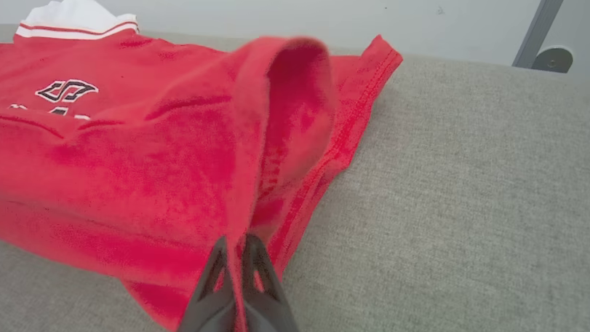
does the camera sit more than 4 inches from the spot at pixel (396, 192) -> Yes
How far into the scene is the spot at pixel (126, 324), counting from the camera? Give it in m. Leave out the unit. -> 0.156
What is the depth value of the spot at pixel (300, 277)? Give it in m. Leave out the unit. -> 0.173
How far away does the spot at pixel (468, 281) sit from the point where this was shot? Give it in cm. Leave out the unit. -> 17.5
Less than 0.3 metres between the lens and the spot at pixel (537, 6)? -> No
